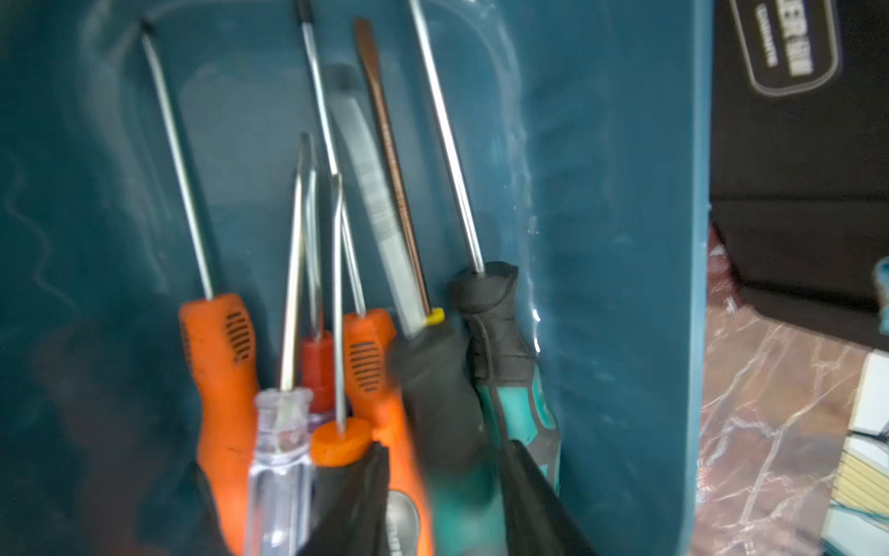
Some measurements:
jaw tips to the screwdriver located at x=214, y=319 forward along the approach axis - 1.4 cm
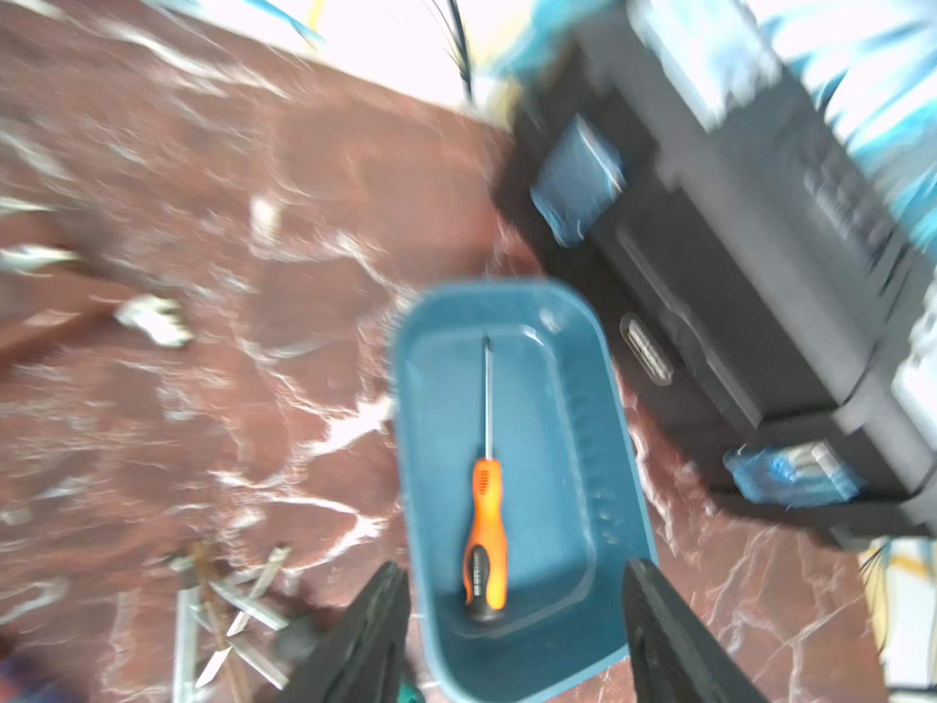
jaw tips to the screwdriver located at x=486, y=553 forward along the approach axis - 13.1 cm
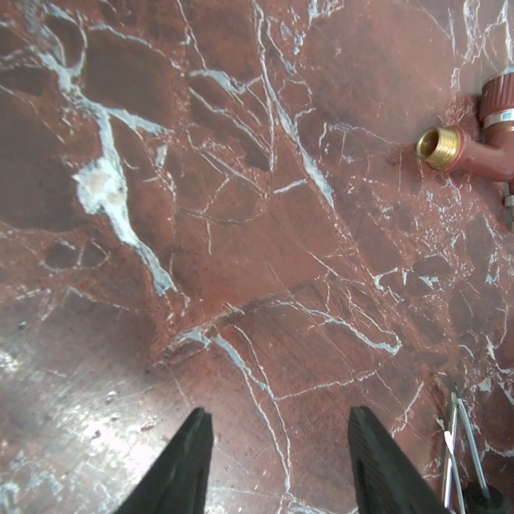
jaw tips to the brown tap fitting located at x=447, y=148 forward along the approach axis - 12.8 cm
